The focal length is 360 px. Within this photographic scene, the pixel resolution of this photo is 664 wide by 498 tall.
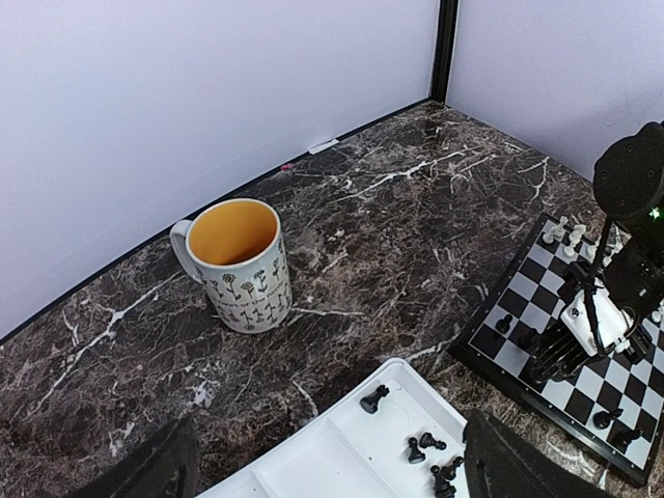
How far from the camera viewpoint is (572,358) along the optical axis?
239 mm

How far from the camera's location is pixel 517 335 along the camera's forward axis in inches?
13.22

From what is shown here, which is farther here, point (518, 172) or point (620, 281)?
point (518, 172)

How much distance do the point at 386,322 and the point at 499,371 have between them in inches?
5.24

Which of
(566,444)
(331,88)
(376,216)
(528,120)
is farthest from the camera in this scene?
(528,120)

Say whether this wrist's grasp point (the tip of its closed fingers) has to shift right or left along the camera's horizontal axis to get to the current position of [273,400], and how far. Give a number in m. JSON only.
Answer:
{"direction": "left", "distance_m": 0.051}

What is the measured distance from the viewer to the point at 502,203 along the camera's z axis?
19.61 inches

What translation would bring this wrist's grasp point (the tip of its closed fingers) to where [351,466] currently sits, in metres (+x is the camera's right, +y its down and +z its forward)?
(0.022, 0.137, 0.183)

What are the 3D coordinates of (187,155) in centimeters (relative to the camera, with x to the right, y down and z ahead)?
(-19.7, -13.8, 47.8)

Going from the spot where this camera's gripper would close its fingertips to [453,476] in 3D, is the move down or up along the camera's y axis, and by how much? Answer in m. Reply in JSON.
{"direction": "down", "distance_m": 0.142}

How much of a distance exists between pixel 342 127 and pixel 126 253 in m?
0.451

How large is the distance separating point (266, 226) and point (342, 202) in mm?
194

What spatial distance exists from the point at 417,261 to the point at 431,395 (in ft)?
0.619

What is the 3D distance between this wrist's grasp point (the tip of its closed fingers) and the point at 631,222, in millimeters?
209

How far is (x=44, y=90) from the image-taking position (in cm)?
28.9

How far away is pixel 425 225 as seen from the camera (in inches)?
18.60

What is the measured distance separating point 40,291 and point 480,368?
0.581 metres

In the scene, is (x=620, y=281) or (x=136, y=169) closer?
(x=620, y=281)

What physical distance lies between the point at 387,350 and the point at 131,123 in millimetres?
412

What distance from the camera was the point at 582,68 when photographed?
494 mm

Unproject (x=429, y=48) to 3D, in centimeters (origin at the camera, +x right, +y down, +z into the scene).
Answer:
(23.7, -45.3, 68.9)

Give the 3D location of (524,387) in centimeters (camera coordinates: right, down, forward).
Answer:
(19.9, 13.6, 29.6)

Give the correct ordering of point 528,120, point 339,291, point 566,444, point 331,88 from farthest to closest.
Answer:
point 528,120
point 331,88
point 339,291
point 566,444

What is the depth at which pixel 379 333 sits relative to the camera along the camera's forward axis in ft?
1.210

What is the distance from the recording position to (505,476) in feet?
0.217

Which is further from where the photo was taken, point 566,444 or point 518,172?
point 518,172

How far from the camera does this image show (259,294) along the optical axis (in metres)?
0.321
